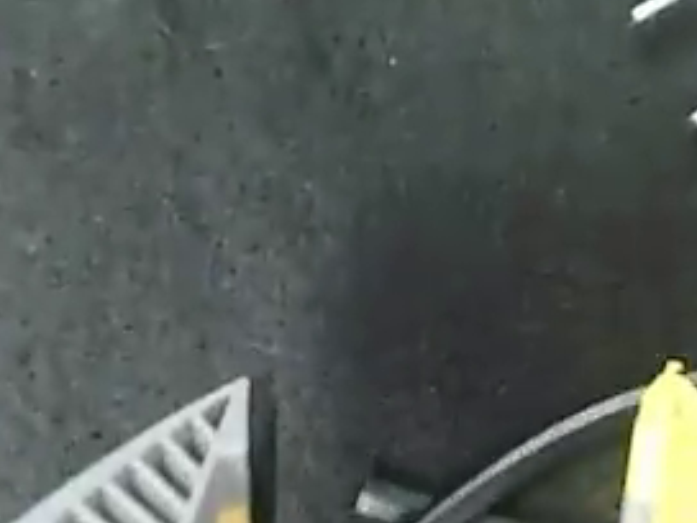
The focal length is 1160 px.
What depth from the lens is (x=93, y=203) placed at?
137 millimetres

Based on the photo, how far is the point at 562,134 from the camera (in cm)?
13.2

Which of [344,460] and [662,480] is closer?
[662,480]

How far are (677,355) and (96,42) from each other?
76 mm

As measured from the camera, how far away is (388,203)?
13.5 centimetres

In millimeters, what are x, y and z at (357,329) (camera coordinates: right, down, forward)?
(1, 8, 137)

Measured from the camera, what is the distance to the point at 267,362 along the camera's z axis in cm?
13.9

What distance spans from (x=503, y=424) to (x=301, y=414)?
0.024 meters

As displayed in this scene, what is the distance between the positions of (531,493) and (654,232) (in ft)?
0.112

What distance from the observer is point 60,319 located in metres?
0.140

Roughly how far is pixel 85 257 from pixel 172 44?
0.090 ft

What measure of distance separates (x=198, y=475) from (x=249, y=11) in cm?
5.5

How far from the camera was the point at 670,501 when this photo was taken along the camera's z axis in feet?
0.331

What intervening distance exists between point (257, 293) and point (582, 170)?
0.132ft

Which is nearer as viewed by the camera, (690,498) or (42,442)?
(690,498)

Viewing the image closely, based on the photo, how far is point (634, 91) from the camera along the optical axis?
13.0 centimetres

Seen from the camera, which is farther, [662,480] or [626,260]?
[626,260]

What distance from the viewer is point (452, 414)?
5.44 inches

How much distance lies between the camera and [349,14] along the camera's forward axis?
131 millimetres

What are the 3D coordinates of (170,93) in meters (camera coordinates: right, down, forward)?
(-0.021, -0.020, 0.134)

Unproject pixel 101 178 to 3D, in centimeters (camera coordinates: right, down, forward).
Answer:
(-2.9, -1.0, 13.7)
